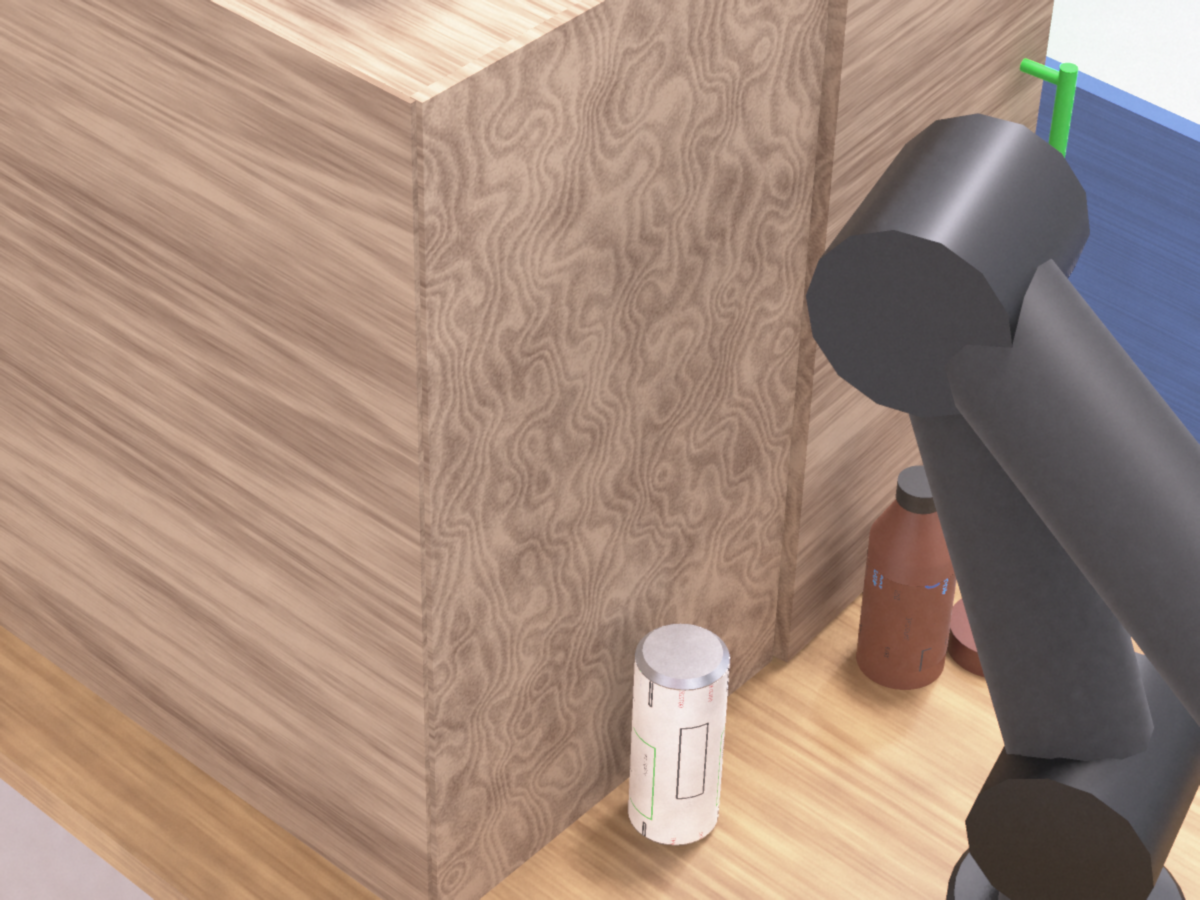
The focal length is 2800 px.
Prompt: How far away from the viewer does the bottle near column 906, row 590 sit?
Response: 1.68 m

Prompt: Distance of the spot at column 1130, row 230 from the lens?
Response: 2.12 m

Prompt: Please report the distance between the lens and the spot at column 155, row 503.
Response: 1.55 m

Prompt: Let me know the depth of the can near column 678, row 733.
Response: 1.57 m

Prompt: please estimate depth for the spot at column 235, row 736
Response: 1.62 m

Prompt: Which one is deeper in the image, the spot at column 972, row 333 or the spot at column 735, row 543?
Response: the spot at column 735, row 543

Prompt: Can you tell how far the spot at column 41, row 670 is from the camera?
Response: 1.73 m

